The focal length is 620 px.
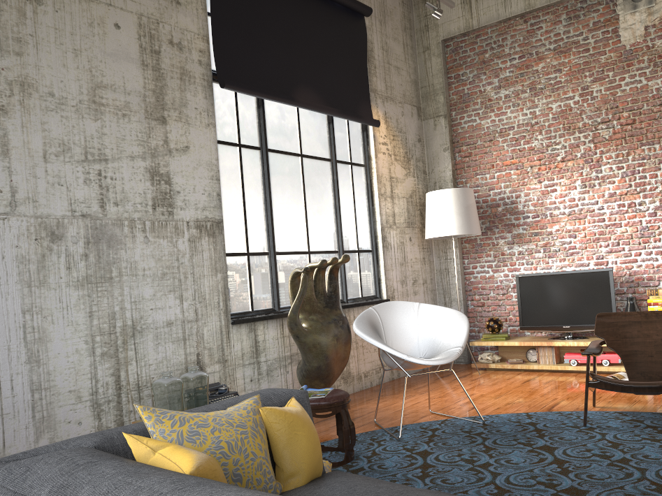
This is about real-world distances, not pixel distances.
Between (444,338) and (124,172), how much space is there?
292 cm

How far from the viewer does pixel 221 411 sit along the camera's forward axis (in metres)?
2.08

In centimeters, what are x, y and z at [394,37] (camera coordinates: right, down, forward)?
(83, -275, 817)

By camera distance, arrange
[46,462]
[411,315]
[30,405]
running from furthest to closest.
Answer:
[411,315] → [30,405] → [46,462]

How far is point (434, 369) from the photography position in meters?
7.91

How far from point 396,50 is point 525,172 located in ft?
7.57

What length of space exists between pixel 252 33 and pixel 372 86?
203cm

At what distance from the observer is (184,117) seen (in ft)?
17.4

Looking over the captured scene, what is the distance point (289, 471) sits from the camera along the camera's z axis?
210cm

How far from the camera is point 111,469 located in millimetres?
1557

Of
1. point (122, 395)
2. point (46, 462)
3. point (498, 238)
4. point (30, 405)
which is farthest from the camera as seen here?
point (498, 238)

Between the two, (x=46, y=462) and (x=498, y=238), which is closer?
(x=46, y=462)

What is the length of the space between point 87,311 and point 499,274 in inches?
208

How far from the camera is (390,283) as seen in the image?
7.55 meters

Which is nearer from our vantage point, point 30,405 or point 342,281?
point 30,405

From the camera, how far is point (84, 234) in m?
4.49

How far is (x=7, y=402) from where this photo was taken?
3.96 meters

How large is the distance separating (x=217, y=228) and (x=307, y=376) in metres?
1.54

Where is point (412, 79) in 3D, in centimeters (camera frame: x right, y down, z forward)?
(110, -227, 843)

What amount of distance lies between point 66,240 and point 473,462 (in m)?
3.17

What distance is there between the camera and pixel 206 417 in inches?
78.8

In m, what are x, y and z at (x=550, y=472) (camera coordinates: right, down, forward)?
(1.32, 1.36, 3.68)

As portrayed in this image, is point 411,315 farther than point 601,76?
No
